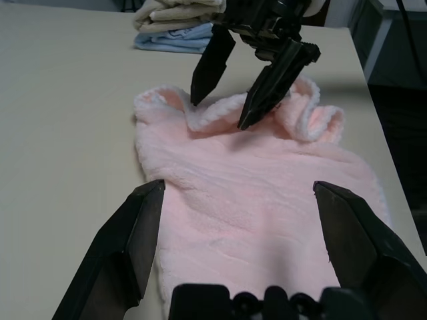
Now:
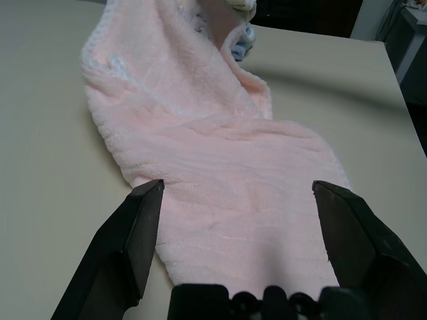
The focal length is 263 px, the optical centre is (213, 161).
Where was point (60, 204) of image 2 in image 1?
[56, 191]
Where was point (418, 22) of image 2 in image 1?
[384, 7]
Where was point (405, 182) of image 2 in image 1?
[362, 149]
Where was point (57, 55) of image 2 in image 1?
[37, 60]
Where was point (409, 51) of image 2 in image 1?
[378, 36]
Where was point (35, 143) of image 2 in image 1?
[26, 142]
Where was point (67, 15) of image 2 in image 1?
[42, 20]
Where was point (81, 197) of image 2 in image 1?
[75, 184]
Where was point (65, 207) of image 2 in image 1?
[61, 193]
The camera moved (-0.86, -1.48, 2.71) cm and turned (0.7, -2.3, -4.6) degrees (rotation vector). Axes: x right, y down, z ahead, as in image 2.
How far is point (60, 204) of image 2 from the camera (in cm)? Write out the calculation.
In image 1: (56, 191)
Lens distortion: small
Without the rotation = (56, 191) rotated by (-0.7, 2.3, 4.6) degrees = (68, 182)
Shift in y = 182 - 204 = -22 px
Pixels from centre = 182 - 161 = 21 px
Depth = (focal length * move down - pixels from centre * move ahead) / shift = (263 * (-1.48) - 21 * 2.71) / (-22) = (-389.24 - 56.91) / (-22) = -446.15 / (-22) = 20.3 cm
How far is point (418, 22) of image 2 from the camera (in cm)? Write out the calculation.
In image 1: (384, 7)
Lens distortion: small
Without the rotation = (384, 7) rotated by (-0.7, 2.3, 4.6) degrees = (410, 22)
Shift in x = 410 - 418 = -8 px, too small to triangulate
Estimated depth: about 106.4 cm
